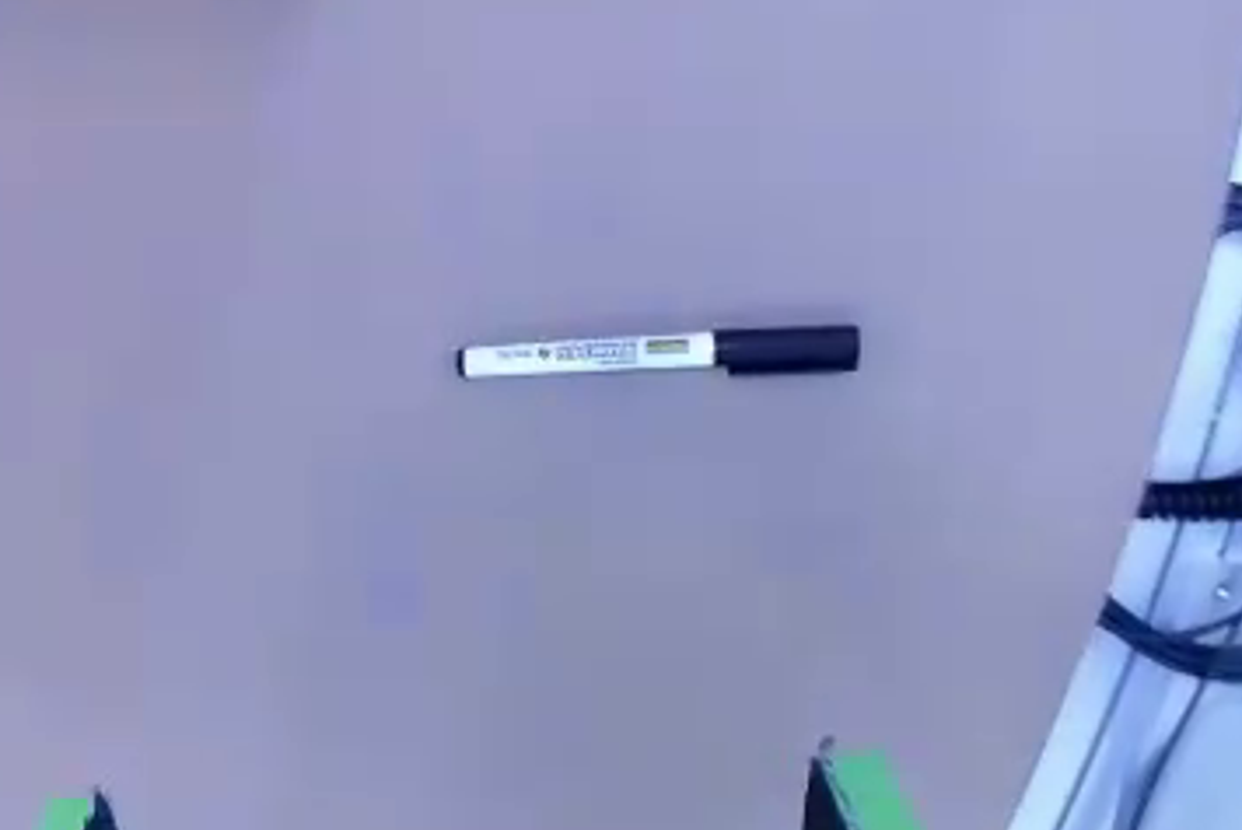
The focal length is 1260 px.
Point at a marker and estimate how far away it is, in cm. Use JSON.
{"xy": [785, 351], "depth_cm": 41.6}
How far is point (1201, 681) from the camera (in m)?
0.536
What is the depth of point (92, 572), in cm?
46.9
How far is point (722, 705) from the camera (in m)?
0.444
